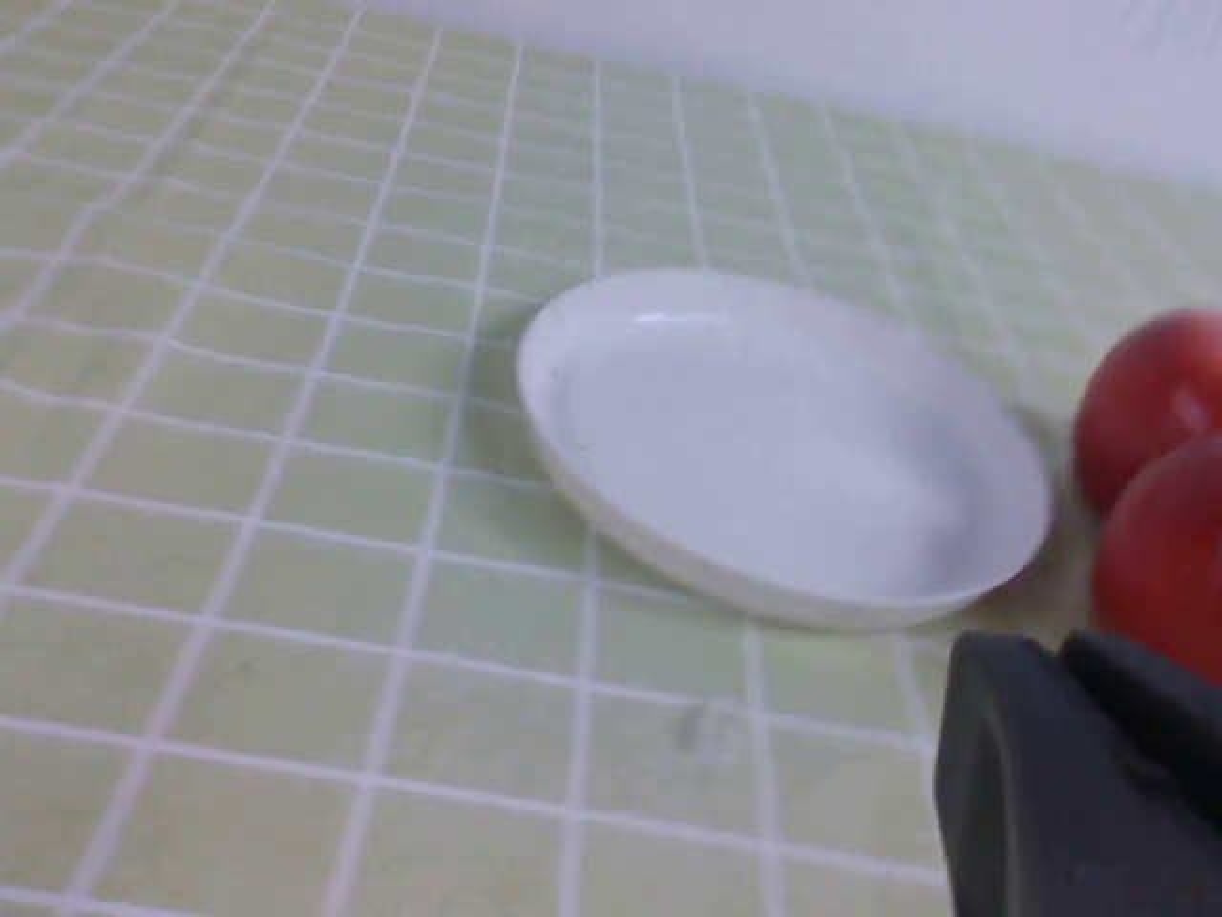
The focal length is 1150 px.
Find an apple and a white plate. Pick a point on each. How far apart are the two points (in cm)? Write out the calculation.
Apple: at (1152, 400), depth ≈ 38.8 cm
White plate: at (774, 444), depth ≈ 41.1 cm
Gap in the image plane ≈ 12.2 cm
Depth gap = 41.1 − 38.8 = 2.3 cm
Distance = √(gap in the image plane² + depth gap²) = √(12.2² + 2.3²) = 12.4 cm
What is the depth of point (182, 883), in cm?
23.2
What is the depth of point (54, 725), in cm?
25.4
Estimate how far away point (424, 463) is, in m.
0.359
